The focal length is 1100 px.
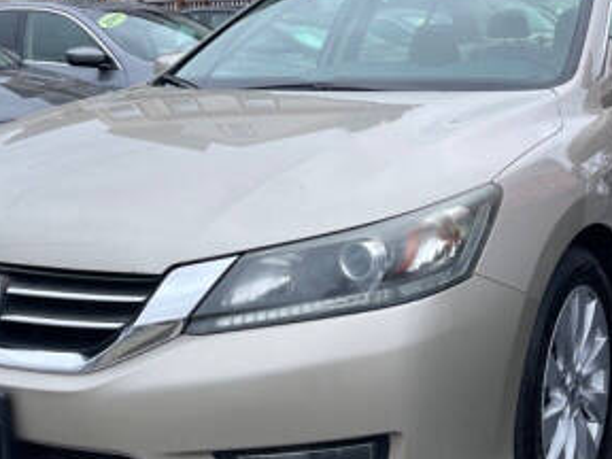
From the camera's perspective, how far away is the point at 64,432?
7.36 feet

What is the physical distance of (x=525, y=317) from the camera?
7.89 feet

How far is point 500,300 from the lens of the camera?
233 centimetres

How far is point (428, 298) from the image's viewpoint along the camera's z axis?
7.26ft

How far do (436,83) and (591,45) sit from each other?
0.48 metres

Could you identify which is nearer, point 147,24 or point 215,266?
point 215,266

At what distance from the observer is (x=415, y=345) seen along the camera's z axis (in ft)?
7.14

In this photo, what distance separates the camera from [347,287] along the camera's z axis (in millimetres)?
2209

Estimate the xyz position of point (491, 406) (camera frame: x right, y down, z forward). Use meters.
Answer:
(0.39, 0.37, 2.34)

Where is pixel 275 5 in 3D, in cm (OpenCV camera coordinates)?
(-12, -85, 412)

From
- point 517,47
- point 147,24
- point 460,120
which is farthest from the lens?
point 147,24

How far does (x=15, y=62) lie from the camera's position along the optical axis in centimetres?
676

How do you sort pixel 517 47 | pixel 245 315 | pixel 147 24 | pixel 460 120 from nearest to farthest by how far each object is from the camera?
pixel 245 315
pixel 460 120
pixel 517 47
pixel 147 24

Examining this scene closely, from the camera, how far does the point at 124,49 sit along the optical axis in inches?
320

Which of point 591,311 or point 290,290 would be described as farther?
point 591,311

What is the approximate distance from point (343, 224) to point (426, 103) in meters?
0.83

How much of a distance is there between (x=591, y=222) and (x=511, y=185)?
0.42 metres

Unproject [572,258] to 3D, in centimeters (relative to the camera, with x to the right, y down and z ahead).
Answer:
(65, 7, 267)

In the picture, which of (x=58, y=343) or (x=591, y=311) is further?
(x=591, y=311)

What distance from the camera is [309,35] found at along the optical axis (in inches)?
150

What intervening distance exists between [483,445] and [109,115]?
1.50 meters

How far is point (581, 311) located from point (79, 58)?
4912mm

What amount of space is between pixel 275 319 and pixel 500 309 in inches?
19.5
